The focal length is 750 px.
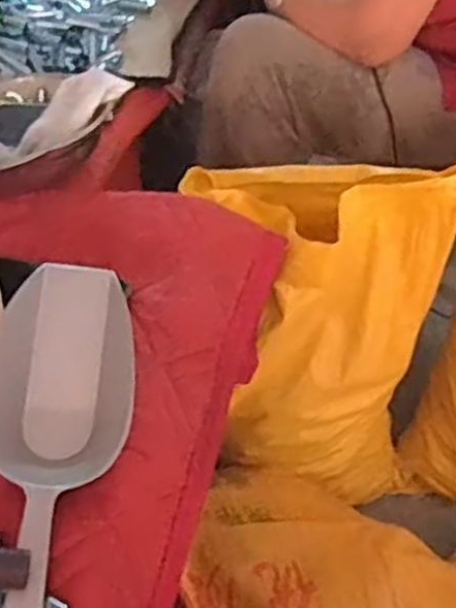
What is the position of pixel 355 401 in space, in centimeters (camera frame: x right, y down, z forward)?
(14.3, 11.1, 87.5)

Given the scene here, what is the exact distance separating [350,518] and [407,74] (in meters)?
0.540

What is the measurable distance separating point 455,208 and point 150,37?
453 mm

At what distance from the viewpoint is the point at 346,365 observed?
2.752 feet

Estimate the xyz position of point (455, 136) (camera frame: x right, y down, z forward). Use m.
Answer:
(0.294, -0.218, 1.010)

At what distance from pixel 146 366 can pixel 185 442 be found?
69mm

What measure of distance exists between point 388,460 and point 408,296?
283mm

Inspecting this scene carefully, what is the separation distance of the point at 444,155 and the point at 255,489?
0.513 meters

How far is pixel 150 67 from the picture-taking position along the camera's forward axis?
91.3 centimetres

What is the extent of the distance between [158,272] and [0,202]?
18.8 cm

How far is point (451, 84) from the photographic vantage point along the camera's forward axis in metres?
0.967

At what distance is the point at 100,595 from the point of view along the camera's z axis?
482 mm

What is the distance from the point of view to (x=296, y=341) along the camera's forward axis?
81.2cm

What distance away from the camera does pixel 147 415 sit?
1.868 feet

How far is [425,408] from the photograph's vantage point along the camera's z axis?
3.412ft

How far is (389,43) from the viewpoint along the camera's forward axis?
0.911 metres

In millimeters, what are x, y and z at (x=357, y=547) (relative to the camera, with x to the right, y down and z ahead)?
(132, 253, 797)

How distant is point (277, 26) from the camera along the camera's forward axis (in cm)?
88.9
